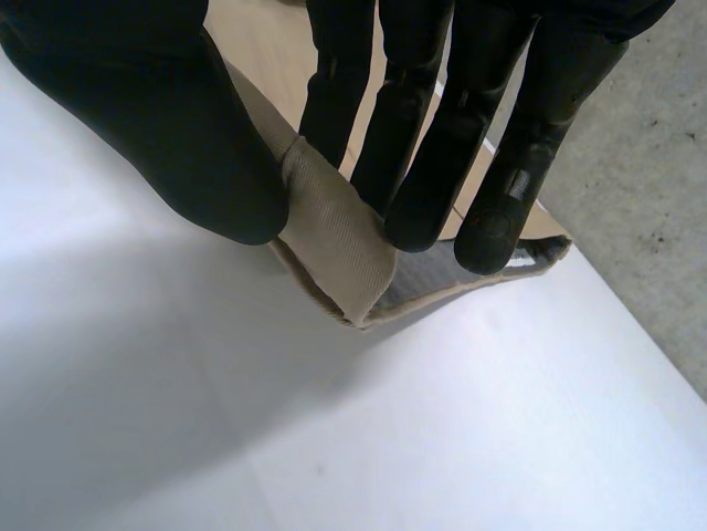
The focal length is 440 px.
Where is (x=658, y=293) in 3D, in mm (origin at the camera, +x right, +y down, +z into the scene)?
(369, 38, 514)

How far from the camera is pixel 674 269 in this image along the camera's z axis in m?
0.503

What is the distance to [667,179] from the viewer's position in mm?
498

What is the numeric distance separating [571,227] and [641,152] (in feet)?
0.379

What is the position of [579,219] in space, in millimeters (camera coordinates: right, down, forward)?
(298, -55, 561)

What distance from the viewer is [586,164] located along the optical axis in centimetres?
55.0

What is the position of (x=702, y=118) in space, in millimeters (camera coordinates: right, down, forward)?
(387, -157, 473)

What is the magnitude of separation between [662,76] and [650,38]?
0.156ft

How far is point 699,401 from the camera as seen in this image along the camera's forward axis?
0.479 m

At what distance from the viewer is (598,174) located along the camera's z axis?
0.542 meters

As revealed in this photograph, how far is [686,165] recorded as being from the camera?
485mm

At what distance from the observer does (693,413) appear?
448 millimetres

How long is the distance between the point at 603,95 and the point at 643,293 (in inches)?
9.70

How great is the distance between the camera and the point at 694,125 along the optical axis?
0.478 meters

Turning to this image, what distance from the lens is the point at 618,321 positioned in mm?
475

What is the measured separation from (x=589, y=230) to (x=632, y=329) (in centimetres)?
13.4

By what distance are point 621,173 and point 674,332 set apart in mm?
199

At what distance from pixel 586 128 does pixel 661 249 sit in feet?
0.563
